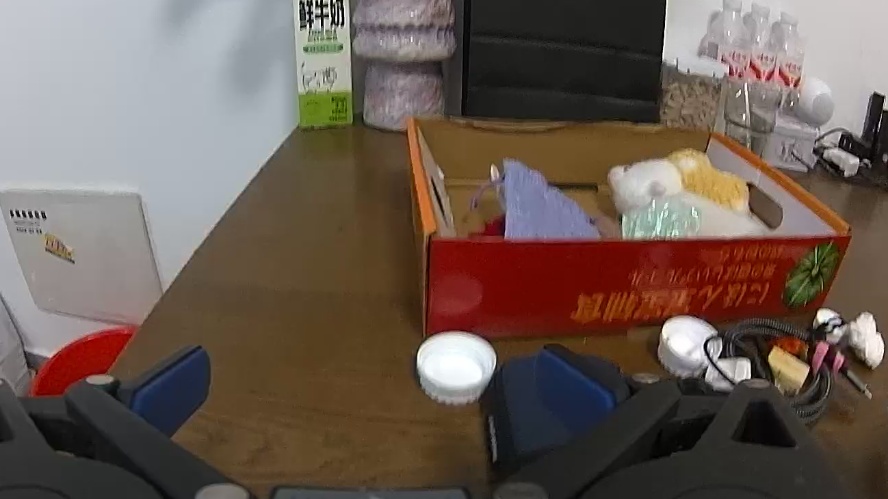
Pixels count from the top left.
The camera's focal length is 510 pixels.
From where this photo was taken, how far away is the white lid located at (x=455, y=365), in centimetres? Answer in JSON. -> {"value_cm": 25.4}
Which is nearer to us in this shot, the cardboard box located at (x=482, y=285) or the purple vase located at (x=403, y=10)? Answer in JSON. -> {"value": "cardboard box"}
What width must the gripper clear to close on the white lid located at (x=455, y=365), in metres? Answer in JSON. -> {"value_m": 0.040}
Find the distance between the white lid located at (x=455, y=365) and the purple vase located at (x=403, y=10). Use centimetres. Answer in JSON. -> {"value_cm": 45.5}
